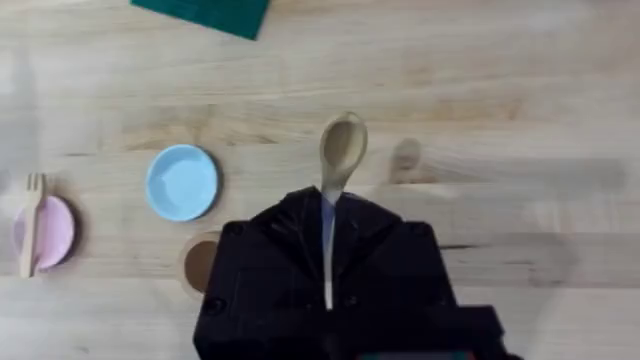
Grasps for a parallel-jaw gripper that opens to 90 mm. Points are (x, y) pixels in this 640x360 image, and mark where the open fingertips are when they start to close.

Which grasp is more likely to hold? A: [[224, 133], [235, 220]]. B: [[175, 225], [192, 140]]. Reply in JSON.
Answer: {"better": "B", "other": "misses"}

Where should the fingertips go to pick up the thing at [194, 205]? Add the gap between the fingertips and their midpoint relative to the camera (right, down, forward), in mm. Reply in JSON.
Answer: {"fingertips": [[178, 226], [191, 140]], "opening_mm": 90, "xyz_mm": [-145, 9, 380]}

